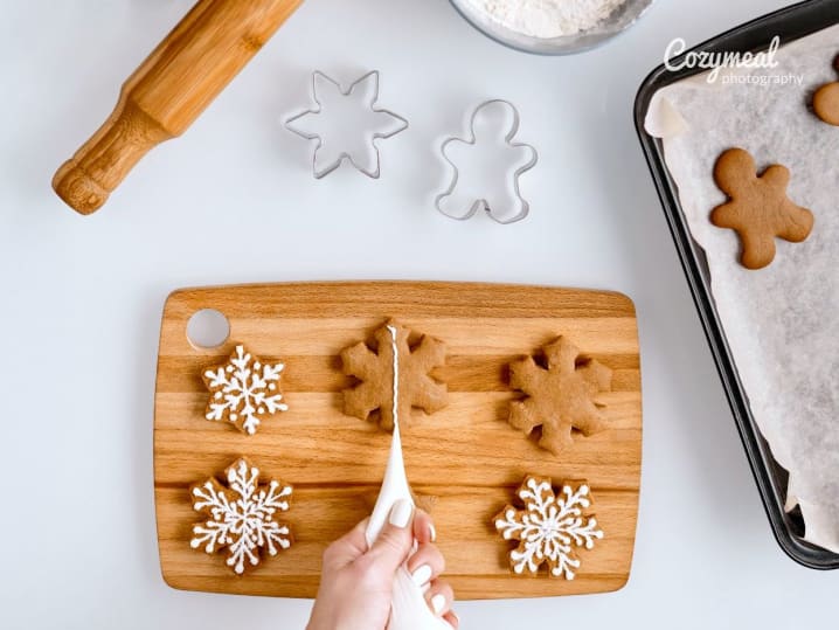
> What width must the gripper clear to close on the gingerbread man cookie at (757, 207)? A rough figure will do. Don't use digits.
eight centimetres
> how far away is the gingerbread man cookie at (757, 207) from the wooden cutting board at (435, 443)
A rough figure will do. Don't use digits.
twenty-seven centimetres
> Before I pick it up, is the rolling pin handle wider than 8 centimetres?
no
> Tell me the actual length of the wooden cutting board. A rough figure will do. Don't use digits.
thirty-three centimetres
